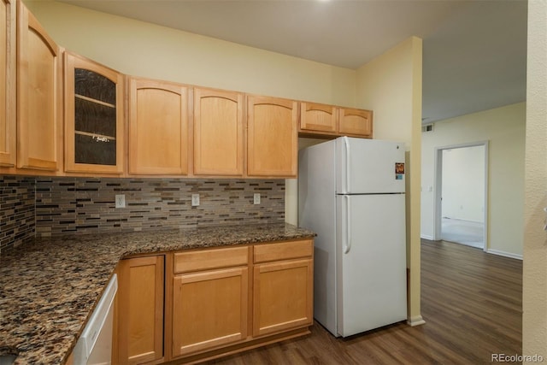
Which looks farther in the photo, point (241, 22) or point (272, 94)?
point (272, 94)

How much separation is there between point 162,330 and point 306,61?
288cm

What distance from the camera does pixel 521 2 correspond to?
6.29 feet

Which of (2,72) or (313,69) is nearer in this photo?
(2,72)

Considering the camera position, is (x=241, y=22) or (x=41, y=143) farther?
(x=241, y=22)

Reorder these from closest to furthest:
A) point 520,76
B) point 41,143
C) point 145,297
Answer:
point 41,143 < point 145,297 < point 520,76

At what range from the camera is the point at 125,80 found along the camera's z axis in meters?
1.89

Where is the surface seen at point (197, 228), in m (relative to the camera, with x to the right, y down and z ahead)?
(-0.70, 0.42, 2.33)

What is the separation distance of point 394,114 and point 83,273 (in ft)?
9.11

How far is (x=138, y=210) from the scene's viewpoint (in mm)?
2178

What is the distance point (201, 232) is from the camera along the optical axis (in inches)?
86.0

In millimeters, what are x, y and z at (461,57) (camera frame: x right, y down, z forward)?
(2100, -1397, 2838)

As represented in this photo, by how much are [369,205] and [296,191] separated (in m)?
0.85

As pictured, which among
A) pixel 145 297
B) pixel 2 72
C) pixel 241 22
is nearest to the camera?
pixel 2 72

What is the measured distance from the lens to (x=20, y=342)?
719 mm

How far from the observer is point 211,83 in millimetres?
2463

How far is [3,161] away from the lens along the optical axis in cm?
103

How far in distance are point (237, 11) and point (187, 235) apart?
1.86 m

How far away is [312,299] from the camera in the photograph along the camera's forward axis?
7.26 ft

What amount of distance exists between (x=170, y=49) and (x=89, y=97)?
3.11 feet

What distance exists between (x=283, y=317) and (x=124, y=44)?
8.78 feet

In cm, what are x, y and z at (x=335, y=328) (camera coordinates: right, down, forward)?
(53, 126, 218)

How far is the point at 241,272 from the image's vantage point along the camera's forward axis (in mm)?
1953
